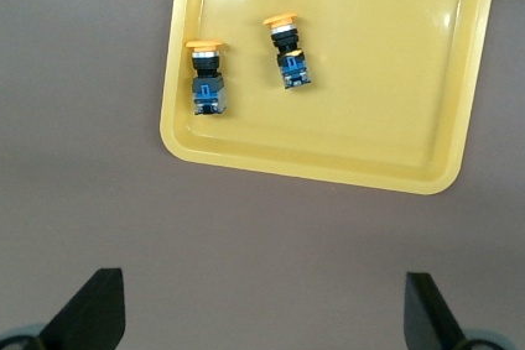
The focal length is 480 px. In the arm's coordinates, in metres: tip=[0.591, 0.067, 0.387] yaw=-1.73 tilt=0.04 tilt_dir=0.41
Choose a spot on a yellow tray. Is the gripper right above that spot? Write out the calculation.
Yellow tray: at (396, 57)
Going straight down, the gripper lands at: (294, 131)
Error right in the image ≈ 0.117 m
Error up in the image ≈ 0.083 m
Image right, in the arm's axes = (cos(yaw), sin(yaw)) = (cos(-1.73), sin(-1.73)) = (-0.159, -0.987)
Image up, in the arm's axes = (-sin(yaw), cos(yaw)) = (0.987, -0.159)
Move = error right · image right + error up · image up = 0.117 · (-0.159, -0.987) + 0.083 · (0.987, -0.159) = (0.063, -0.129) m
New position = tip + move = (0.591, 0.067) + (0.063, -0.129) = (0.654, -0.062) m
Distance to move = √(0.063² + (-0.129)²) = 0.144 m
Lined up (within 0.02 m)? 0.144 ≥ 0.02, so no
